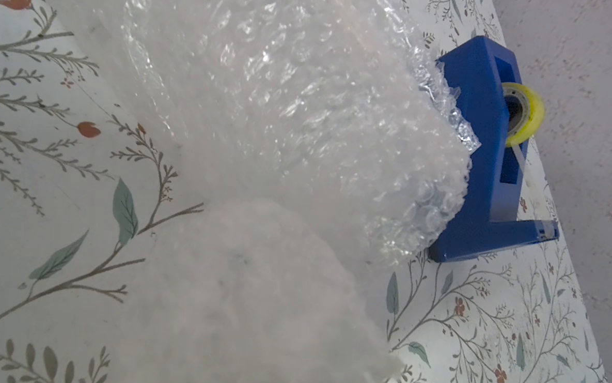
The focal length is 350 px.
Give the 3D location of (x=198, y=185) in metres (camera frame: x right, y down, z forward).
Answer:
(-0.052, -0.003, 0.161)

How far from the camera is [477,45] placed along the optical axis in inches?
12.68

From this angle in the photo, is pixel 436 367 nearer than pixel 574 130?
Yes

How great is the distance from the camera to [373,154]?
0.459ft

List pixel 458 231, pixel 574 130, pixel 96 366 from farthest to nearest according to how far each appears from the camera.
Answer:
1. pixel 574 130
2. pixel 458 231
3. pixel 96 366

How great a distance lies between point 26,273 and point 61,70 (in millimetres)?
84

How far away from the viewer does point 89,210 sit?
0.128 meters

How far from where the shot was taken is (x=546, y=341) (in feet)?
1.269

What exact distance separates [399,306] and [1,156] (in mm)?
242

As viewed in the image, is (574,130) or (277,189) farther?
(574,130)

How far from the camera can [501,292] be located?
0.352 m

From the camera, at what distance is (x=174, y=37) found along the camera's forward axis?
121 millimetres

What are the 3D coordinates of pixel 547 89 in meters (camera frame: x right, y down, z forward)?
(0.333, -0.132, 0.633)

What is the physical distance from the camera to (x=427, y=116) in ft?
0.506

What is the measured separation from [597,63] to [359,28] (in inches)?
23.44

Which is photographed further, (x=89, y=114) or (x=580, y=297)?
(x=580, y=297)

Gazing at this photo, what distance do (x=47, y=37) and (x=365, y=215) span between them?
0.151 meters

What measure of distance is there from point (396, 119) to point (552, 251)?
0.387m

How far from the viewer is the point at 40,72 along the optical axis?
0.129 meters

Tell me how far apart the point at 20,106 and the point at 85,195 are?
0.137 feet

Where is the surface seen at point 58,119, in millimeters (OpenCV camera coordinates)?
(-104, -30, 129)

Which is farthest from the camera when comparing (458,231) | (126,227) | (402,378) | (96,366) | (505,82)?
(505,82)

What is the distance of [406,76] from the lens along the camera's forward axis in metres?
0.154
